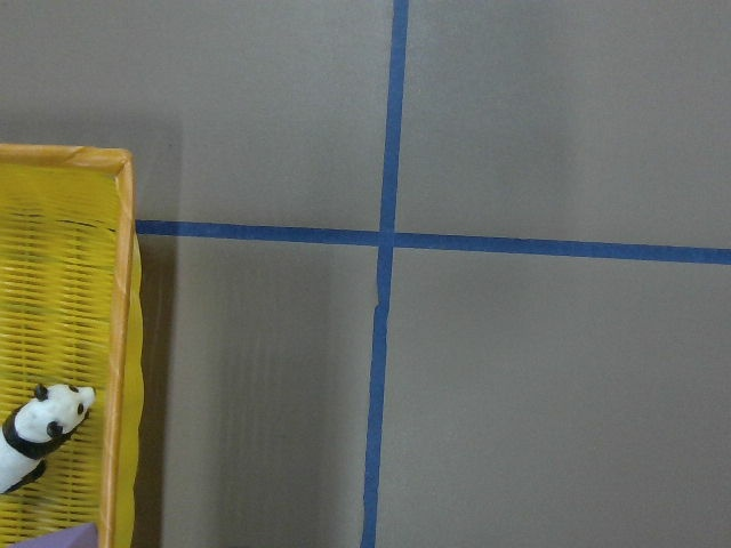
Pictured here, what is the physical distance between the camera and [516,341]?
353 millimetres

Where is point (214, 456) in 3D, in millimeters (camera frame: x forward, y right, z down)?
(365, -106, 127)

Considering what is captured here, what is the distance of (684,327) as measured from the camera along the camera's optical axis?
0.34 metres

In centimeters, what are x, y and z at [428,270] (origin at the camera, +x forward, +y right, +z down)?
(35.7, 4.2, -0.2)

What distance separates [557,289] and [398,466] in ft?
0.53

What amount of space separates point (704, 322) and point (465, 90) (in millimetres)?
219

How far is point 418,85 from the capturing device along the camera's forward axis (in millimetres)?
357

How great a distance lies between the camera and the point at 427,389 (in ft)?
1.17

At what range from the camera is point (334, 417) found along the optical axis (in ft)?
1.18

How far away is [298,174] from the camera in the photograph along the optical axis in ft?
1.19

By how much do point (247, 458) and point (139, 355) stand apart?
10.1 centimetres

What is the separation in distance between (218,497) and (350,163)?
0.25 meters

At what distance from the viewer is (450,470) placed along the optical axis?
0.36 metres

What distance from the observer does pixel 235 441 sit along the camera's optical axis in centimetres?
36.4

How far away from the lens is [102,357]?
362mm

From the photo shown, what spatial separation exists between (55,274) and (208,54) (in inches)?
7.30

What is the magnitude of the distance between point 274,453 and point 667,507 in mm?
264

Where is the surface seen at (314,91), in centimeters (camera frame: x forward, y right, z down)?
(36.2, -3.6, -12.4)
